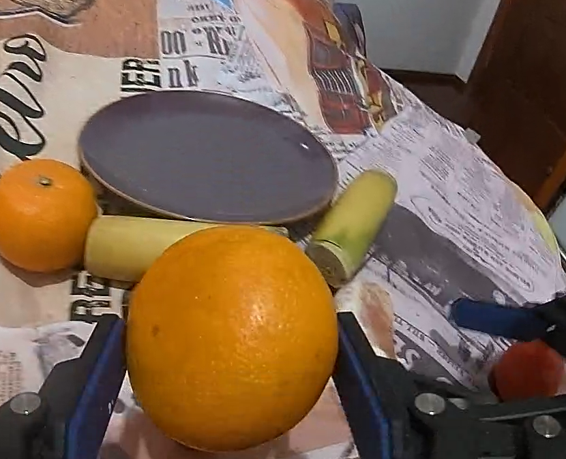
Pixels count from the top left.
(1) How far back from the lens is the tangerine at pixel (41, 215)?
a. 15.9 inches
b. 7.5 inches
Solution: b
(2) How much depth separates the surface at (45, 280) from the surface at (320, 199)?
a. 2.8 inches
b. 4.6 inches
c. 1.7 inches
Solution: a
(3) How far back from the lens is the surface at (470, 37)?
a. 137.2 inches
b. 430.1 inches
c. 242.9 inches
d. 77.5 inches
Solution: d
